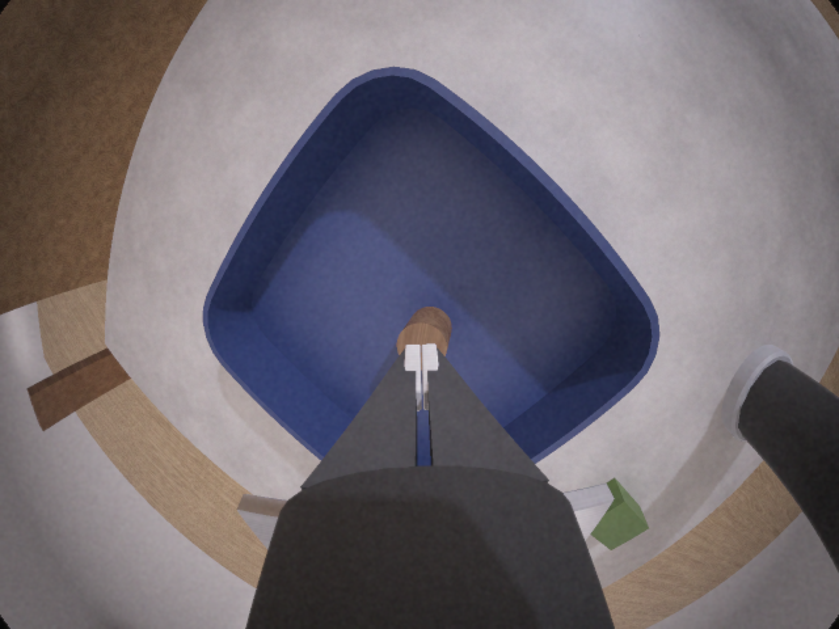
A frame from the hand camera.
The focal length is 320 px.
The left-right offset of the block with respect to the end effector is 170 mm right.
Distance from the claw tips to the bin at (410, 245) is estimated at 75 mm.
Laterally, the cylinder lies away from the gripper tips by 3 mm right.
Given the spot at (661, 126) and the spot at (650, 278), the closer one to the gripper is the spot at (650, 278).
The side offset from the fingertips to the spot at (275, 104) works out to 104 mm left.
